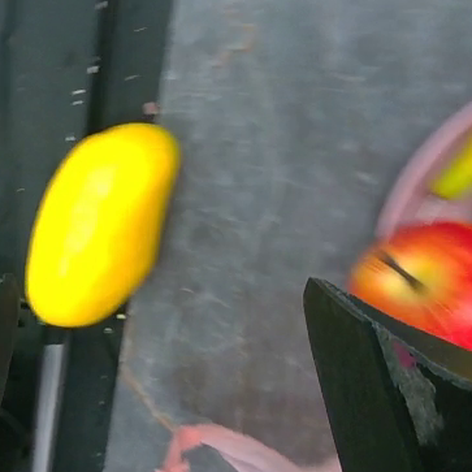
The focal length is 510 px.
If the yellow mango swapped spots with whatever lies at the centre of the frame, would the yellow mango head right or left? Answer in JSON.
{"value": "right"}

Where should a robot be, right or left of the yellow mango, to pull it away from the side edge of the picture it's nearest? Answer in JSON.
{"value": "right"}

